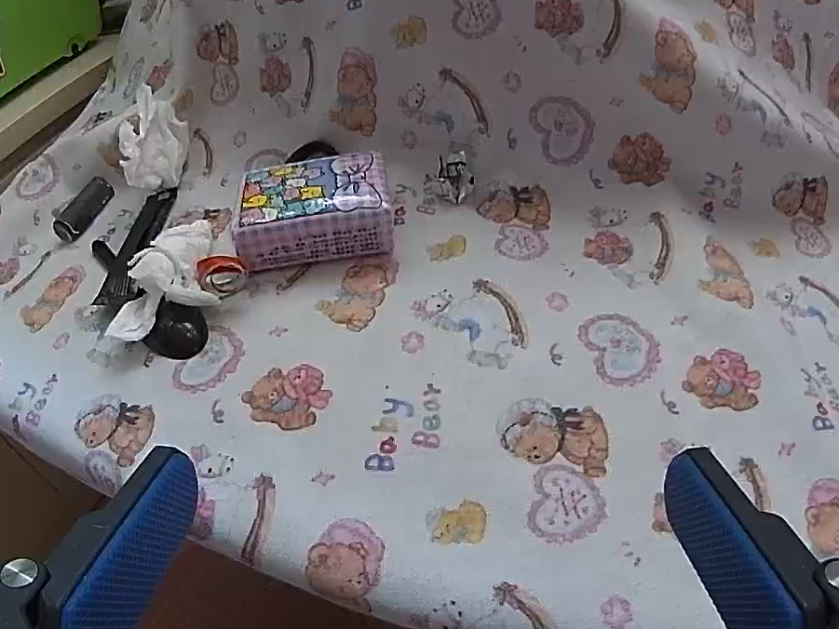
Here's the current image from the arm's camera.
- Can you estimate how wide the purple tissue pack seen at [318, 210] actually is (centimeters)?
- Best guess: 6.8 centimeters.
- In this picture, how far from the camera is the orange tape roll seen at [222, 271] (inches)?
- That's 9.2 inches.
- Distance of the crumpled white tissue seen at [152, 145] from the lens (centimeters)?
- 28.3 centimeters or so.
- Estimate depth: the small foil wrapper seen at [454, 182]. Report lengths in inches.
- Close to 11.3 inches.
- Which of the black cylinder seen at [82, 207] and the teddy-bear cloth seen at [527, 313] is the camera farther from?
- That's the black cylinder.
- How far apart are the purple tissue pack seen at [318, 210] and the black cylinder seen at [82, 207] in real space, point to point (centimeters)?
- Just about 16.3 centimeters.
